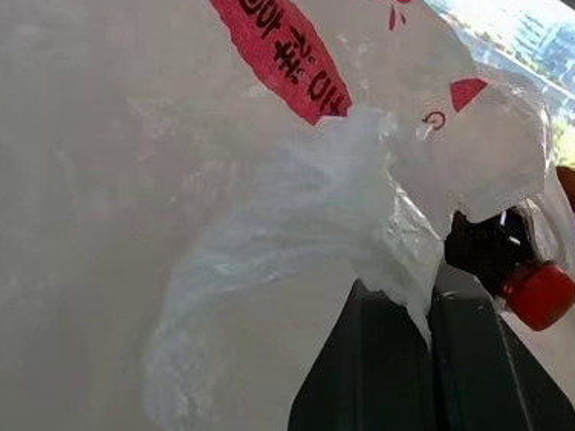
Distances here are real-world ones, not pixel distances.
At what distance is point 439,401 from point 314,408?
0.54 inches

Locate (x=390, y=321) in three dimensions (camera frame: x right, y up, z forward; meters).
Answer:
(0.012, -0.013, 0.071)

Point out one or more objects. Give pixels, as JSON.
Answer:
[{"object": "bag", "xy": [305, 202]}]

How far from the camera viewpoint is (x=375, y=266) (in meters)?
0.08

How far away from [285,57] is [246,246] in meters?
0.08

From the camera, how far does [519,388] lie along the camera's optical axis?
0.06 metres

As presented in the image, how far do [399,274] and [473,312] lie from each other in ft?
0.03

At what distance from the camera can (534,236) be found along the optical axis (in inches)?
10.17

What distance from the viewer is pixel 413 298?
73 millimetres

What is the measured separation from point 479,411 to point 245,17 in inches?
4.99

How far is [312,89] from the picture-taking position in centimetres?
15.8

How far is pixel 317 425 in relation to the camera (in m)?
0.06

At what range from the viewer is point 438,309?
7.1cm

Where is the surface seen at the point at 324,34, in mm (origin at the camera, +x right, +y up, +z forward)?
(10, 48, 163)

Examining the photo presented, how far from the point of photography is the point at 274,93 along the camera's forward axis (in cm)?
15.7

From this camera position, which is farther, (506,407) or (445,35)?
(445,35)
